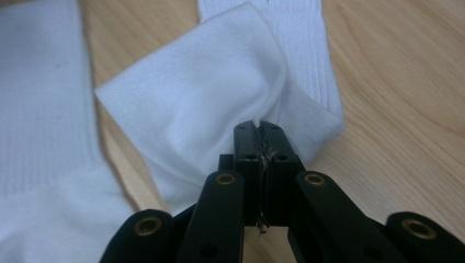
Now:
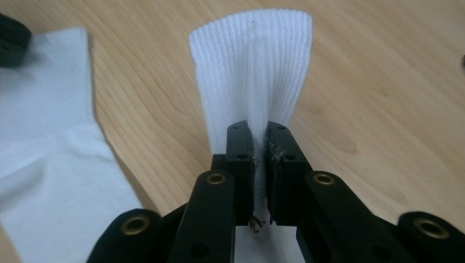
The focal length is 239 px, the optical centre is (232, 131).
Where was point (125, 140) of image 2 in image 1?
[156, 192]
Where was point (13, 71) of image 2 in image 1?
out of view
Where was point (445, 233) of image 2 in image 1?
on the gripper
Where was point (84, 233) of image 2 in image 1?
out of view
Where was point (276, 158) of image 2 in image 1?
on the gripper
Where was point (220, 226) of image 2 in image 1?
on the gripper
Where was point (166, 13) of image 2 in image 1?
out of view
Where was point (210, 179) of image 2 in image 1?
on the gripper
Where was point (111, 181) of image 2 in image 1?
out of view
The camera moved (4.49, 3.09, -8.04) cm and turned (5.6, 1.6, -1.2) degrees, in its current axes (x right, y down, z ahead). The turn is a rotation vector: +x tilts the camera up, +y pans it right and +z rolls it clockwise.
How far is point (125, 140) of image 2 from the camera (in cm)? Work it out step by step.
In image 1: (156, 192)
Lens distortion: small
With the camera's turn undone = (156, 192) rotated by (-5.6, -1.6, 1.2) degrees = (145, 217)
Disparity in y = 217 − 140 = 77 px
Pixels from centre = 217 − 131 = 86 px
Depth = (focal length × move down − pixels from centre × move ahead) / disparity = (239 × 3.09 − 86 × (-8.04)) / 77 = (738.51 − (-691.44)) / 77 = 1429.95 / 77 = 18.6 cm
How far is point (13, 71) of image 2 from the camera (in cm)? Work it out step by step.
In image 1: out of view, so can't triangulate
Depth ≈ 20.2 cm
